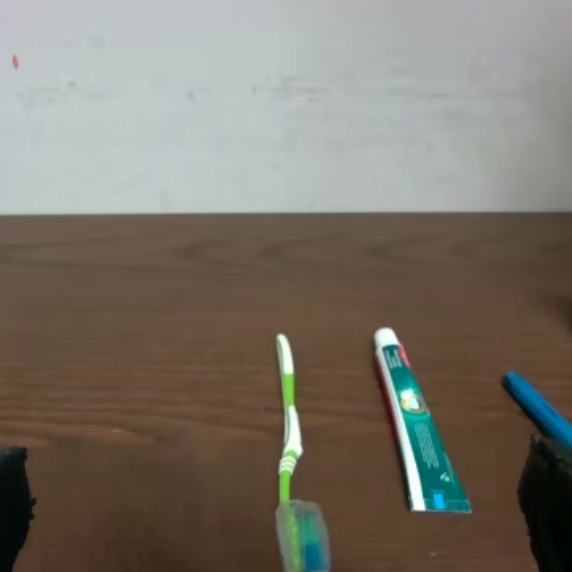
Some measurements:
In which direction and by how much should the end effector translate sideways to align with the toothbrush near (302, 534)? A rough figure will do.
Right: 2 cm.
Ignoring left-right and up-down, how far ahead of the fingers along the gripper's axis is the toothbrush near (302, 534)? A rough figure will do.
Roughly 10 cm.
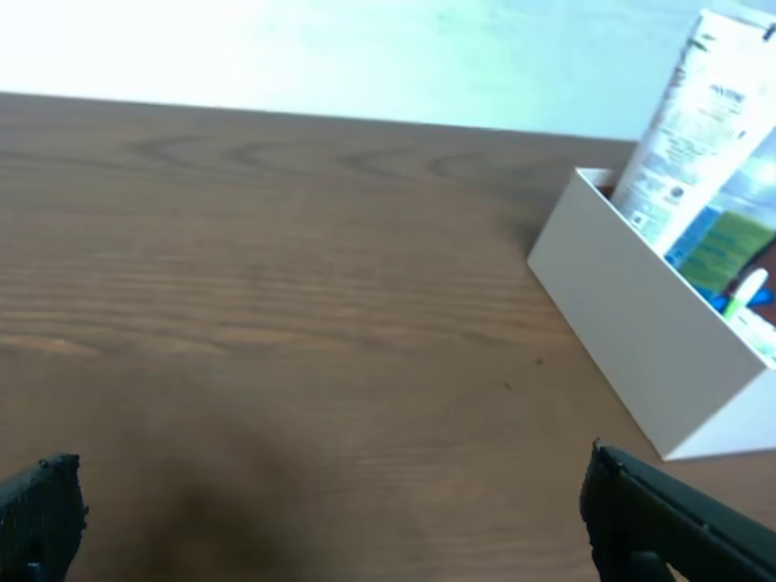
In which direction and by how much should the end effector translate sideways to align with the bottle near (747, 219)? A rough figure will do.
Right: 30 cm.
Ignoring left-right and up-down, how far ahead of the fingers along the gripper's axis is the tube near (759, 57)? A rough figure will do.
Roughly 25 cm.
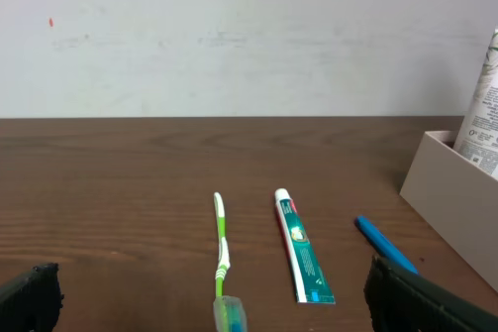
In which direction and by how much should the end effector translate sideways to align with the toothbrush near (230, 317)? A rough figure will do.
Right: 2 cm.
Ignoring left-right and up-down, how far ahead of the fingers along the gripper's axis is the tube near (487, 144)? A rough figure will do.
Roughly 23 cm.
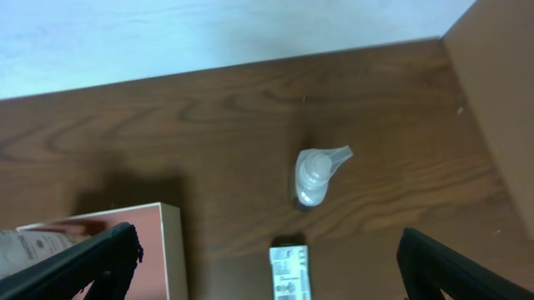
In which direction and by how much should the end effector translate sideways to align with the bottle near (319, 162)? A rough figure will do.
Right: 6 cm.
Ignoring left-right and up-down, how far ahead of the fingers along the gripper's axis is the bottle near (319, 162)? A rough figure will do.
Roughly 21 cm.
